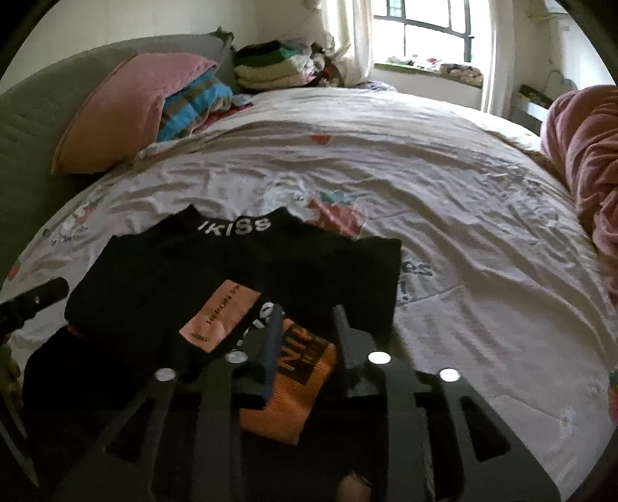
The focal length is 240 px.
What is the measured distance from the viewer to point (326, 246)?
245 mm

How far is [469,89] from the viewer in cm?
164.1

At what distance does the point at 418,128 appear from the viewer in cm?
57.9

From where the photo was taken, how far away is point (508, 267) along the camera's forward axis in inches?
7.82

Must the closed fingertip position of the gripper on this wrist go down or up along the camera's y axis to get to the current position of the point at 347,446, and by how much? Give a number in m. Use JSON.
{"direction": "down", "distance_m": 0.087}

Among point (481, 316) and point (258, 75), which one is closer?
point (481, 316)

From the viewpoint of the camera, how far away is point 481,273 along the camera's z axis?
0.657 ft

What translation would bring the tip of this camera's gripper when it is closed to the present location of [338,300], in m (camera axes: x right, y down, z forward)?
(0.024, 0.001, 0.059)

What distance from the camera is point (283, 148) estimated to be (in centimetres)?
44.6

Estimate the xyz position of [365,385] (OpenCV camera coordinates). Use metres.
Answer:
(0.019, 0.043, 0.068)

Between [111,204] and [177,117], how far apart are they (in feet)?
1.128

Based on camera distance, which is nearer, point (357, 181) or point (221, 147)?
point (357, 181)

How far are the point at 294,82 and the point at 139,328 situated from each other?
1.703 m

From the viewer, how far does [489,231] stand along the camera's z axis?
0.233 metres

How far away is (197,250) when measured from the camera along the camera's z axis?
9.89 inches

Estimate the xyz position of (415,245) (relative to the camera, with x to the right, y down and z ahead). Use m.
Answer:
(0.120, -0.010, 0.244)

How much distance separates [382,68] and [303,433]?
110.36 inches

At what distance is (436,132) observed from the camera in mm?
549

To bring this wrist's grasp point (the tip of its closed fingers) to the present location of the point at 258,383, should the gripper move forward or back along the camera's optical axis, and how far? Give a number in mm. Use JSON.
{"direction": "back", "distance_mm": 62}

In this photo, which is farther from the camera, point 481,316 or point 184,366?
point 481,316

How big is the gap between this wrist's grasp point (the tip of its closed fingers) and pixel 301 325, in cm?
5.2

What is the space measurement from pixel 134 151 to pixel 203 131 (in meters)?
0.275

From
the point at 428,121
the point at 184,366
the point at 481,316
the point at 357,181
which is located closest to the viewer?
the point at 184,366

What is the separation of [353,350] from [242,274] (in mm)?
163

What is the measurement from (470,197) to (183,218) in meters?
0.426

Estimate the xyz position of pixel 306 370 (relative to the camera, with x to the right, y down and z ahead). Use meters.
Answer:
(-0.001, 0.078, 0.144)

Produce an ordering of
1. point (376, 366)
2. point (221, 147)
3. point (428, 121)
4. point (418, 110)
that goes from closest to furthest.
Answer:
point (376, 366), point (221, 147), point (428, 121), point (418, 110)
